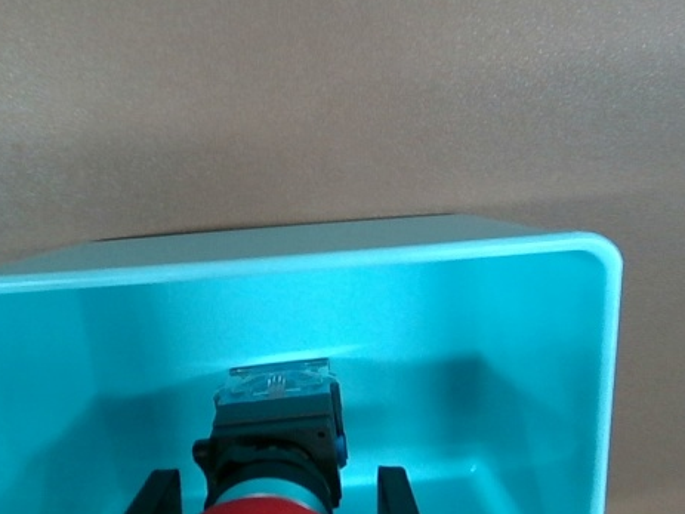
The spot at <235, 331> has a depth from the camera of 0.183 meters.
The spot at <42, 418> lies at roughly 0.152 meters from the camera.
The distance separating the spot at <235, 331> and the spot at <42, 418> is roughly 0.061 meters.
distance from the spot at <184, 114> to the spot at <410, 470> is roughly 0.138 meters
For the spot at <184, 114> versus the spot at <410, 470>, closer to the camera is the spot at <184, 114>.
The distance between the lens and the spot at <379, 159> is 0.174 meters.
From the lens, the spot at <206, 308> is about 0.180 meters away.
